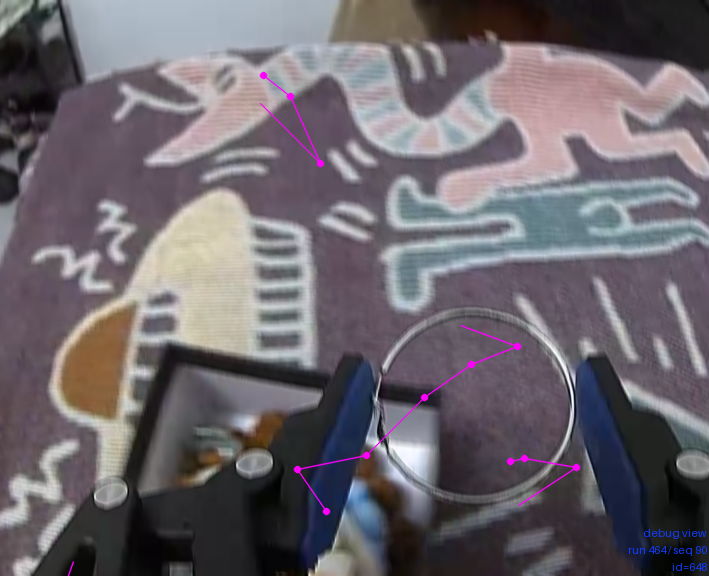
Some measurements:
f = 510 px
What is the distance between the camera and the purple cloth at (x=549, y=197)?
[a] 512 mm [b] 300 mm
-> b
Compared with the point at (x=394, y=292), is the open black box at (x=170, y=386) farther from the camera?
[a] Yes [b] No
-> b
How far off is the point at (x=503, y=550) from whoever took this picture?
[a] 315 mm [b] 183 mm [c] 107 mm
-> b
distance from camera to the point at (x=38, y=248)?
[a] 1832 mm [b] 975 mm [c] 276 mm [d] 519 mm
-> c
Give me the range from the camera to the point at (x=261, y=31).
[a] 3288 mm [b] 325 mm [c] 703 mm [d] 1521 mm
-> d
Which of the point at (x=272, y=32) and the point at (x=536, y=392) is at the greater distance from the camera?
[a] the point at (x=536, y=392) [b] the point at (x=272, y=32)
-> b
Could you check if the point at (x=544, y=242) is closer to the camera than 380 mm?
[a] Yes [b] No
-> a
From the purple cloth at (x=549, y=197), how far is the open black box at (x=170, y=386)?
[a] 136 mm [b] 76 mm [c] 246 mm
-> c
